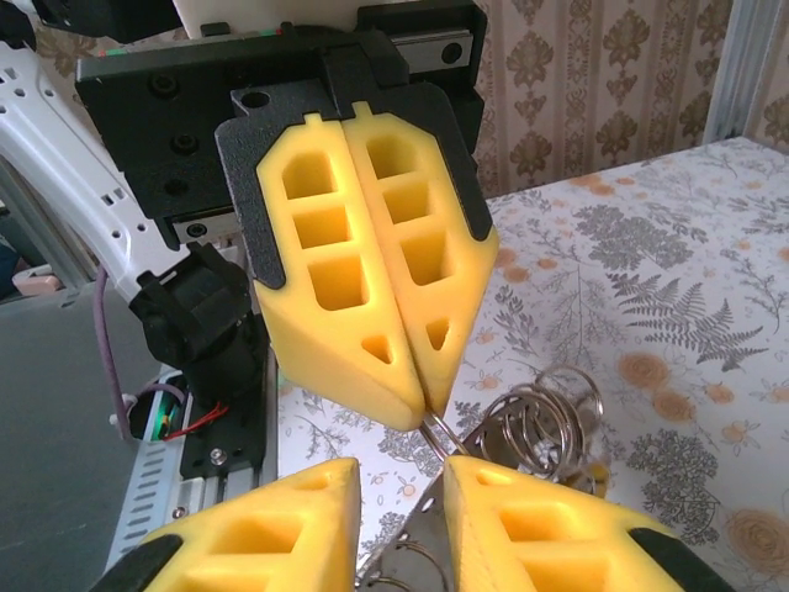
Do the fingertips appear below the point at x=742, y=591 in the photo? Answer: no
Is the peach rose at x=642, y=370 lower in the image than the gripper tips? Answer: no
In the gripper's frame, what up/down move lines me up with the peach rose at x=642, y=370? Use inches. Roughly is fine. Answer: 6 down
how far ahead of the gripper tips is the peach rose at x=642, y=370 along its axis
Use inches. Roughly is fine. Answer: 11
